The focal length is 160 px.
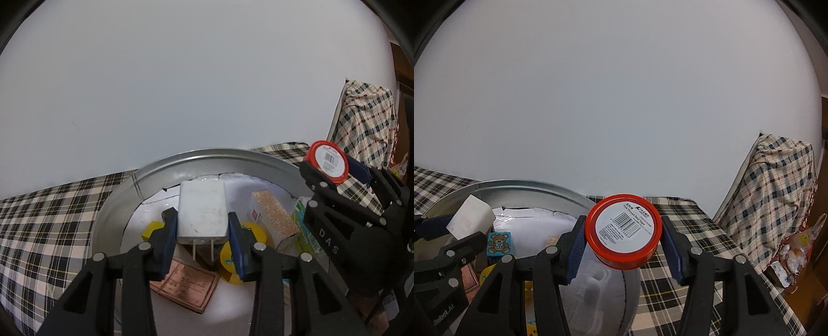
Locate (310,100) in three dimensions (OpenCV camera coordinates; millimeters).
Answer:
(327, -236, 364)

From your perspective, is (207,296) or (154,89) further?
(154,89)

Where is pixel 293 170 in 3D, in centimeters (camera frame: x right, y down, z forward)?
(13.3, -1.1, 21.1)

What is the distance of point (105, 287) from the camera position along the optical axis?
0.049 meters

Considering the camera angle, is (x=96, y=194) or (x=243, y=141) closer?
(x=96, y=194)

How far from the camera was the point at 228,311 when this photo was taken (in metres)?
0.111

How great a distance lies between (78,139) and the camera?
0.779 ft

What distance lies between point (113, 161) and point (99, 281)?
29.3 cm

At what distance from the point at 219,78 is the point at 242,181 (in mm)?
203

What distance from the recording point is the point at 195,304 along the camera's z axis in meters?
0.100

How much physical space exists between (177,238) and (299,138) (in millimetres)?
493

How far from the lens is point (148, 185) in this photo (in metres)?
0.201

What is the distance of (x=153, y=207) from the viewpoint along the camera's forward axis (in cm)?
21.1

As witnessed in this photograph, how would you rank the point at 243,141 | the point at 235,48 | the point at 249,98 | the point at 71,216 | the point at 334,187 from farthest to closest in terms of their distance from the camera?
the point at 243,141 > the point at 249,98 > the point at 235,48 > the point at 71,216 > the point at 334,187

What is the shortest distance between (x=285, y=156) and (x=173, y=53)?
34.9 centimetres

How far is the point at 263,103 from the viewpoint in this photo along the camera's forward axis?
0.327 meters

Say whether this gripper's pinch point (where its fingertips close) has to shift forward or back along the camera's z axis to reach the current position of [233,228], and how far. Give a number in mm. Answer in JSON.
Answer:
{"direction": "back", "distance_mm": 33}

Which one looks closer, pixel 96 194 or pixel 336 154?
pixel 336 154

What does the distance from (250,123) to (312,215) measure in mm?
304

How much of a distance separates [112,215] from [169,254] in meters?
0.107

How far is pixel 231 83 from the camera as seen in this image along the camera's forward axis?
0.918 feet

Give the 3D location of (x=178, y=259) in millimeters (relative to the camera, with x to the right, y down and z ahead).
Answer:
(-24, 77, 135)

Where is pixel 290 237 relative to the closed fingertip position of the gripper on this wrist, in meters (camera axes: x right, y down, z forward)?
(0.088, 0.026, 0.006)

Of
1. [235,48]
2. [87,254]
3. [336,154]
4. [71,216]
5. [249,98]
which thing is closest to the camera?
[336,154]

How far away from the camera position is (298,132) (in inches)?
16.57

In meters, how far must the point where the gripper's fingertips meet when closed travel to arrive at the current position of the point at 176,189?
0.116

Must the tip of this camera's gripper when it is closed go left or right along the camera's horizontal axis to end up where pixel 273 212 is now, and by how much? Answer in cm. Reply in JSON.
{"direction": "right", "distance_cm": 7.8}
